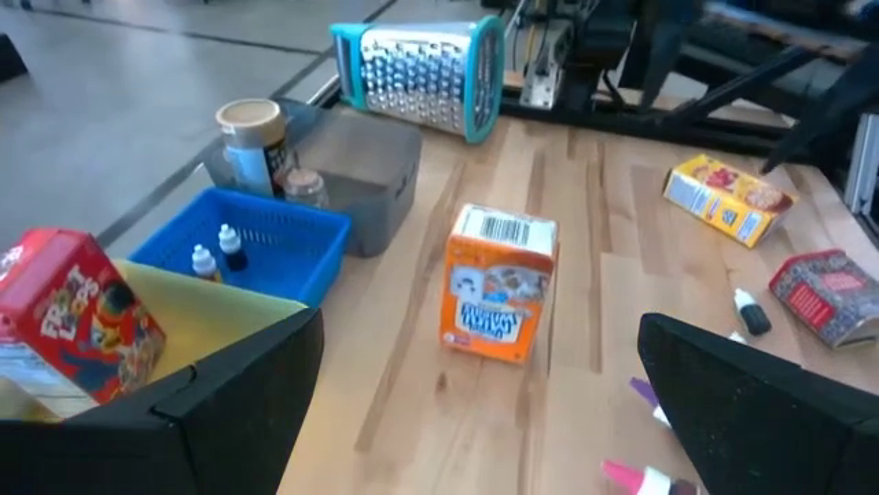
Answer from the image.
Input: How far is the red snack box located at (80, 334) from the fingertips, broken down into sideways, up-down and forward-back, in inches? Return JSON. Use signs: + is right and down and forward.
Output: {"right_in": -9.3, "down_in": 3.4, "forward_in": 5.6}
Input: Estimate how much forward motion is left before the fingertips come level with the small orange snack box located at (501, 246). Measure in inches. Return JSON.
Output: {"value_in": 7.0}
Input: Quick one: is the small orange snack box located at (501, 246) leftward of the tool tip? Return JSON.
Output: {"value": false}
